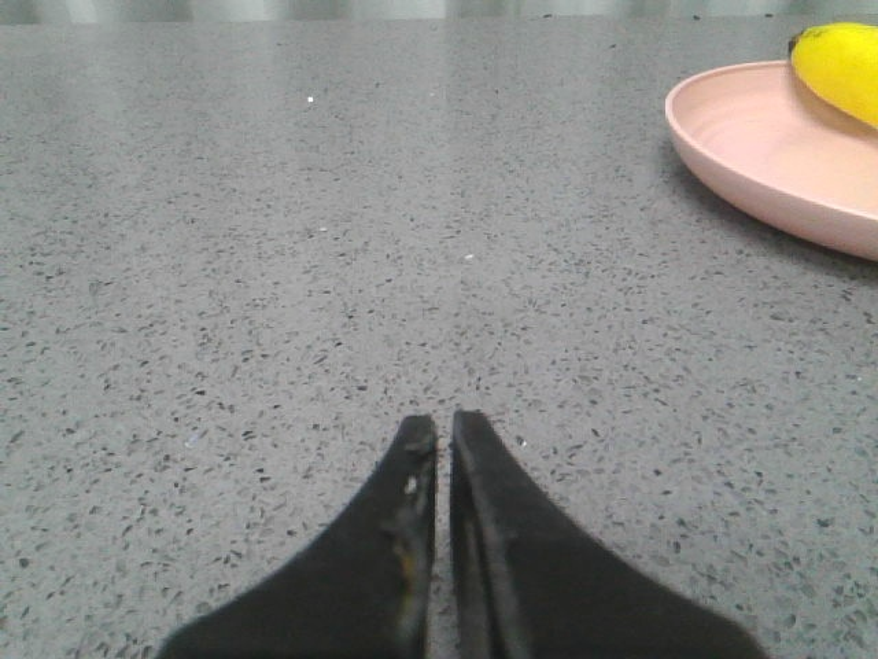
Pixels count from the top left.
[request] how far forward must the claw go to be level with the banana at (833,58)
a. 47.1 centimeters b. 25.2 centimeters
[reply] b
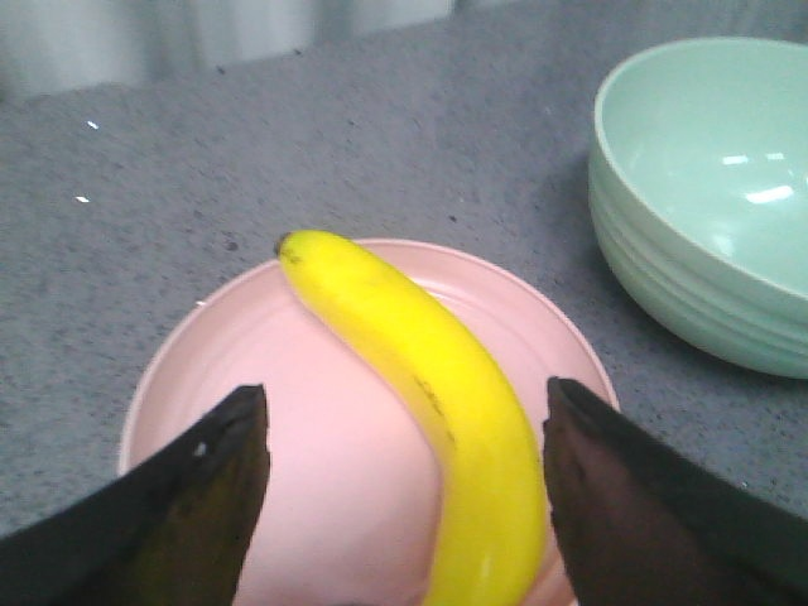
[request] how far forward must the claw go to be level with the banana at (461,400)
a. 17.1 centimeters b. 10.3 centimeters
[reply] b
